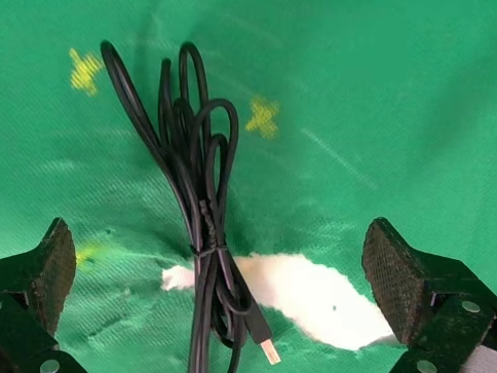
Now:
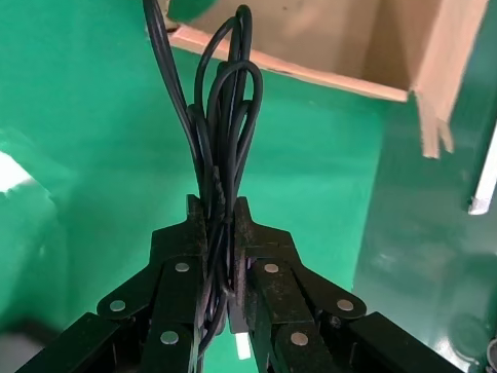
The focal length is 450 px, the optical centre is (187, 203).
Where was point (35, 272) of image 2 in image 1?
out of view
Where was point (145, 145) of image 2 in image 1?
out of view
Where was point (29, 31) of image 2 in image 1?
[437, 136]
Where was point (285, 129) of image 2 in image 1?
out of view
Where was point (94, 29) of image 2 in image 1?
out of view
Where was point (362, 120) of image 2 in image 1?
out of view
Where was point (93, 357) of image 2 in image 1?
on the gripper
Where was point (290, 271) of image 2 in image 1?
on the gripper
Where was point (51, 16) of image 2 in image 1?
[471, 117]
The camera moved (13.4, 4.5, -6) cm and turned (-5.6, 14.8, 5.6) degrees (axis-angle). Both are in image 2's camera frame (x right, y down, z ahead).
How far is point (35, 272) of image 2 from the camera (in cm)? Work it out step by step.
Match in image 1: out of view, so can't triangulate
Depth ≈ 28.5 cm
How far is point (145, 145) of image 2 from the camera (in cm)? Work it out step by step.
Match in image 1: out of view, so can't triangulate
Depth ≈ 28.7 cm
